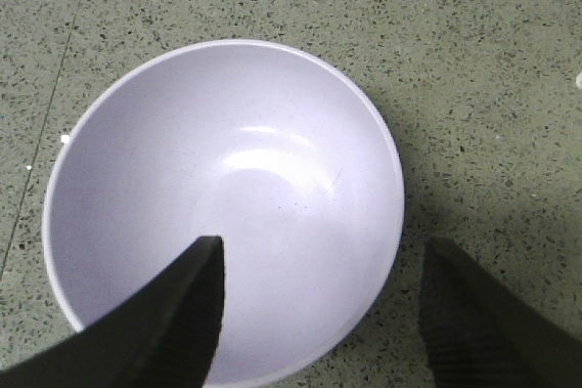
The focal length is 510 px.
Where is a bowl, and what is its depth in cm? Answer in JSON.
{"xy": [241, 140], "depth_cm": 23.9}
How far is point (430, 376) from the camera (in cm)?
21.7
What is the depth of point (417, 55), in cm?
27.6
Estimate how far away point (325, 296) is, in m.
0.20
